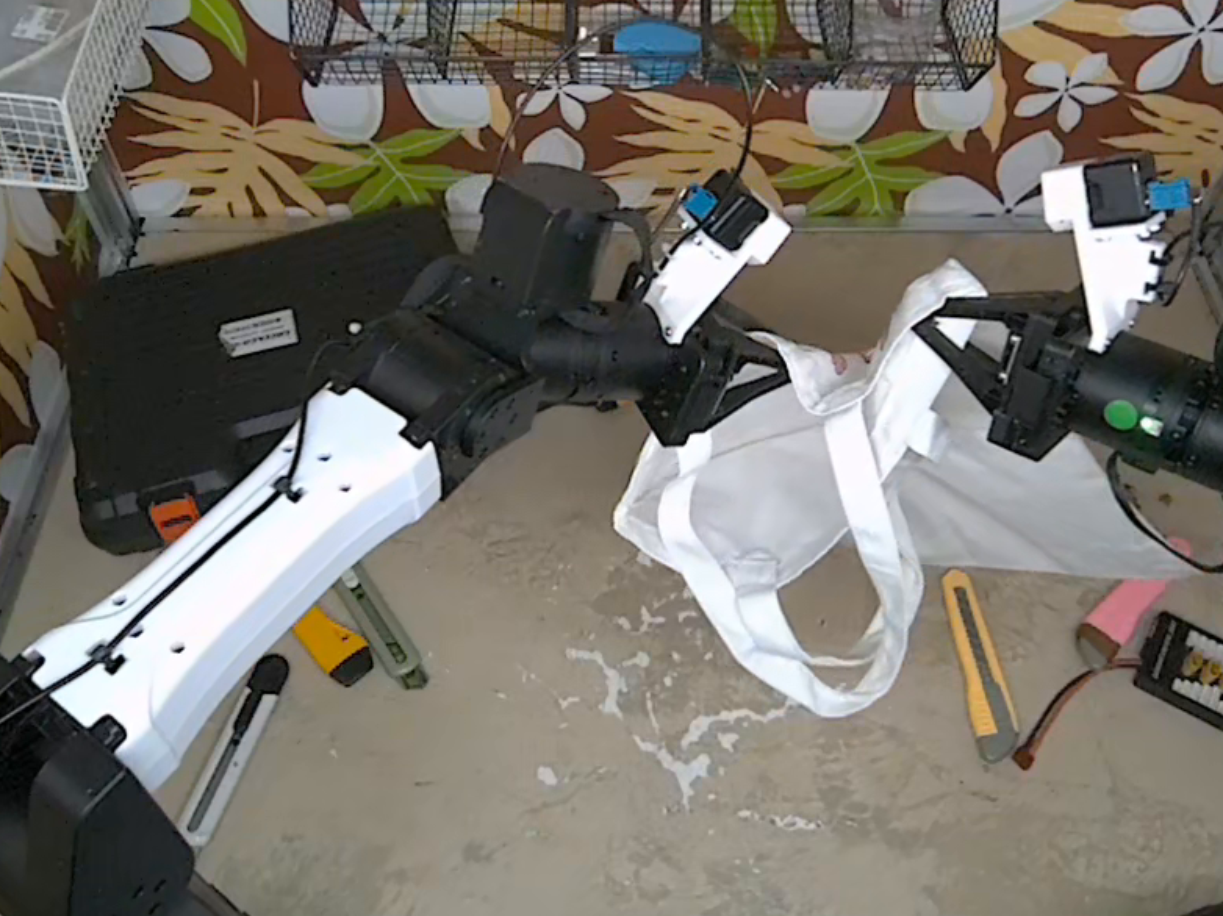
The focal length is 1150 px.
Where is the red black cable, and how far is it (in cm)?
(1064, 691), 90.9 cm
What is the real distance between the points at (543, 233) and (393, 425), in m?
0.115
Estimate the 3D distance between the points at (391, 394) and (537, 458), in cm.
53.4
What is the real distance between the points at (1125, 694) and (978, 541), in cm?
19.0
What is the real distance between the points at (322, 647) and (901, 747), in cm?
46.3
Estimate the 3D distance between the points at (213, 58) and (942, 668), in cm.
86.7
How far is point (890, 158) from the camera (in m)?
1.220
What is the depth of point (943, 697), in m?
0.909
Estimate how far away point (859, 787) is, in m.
0.870
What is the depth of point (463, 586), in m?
0.976
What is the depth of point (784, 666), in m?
0.701
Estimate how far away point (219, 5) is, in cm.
106.2
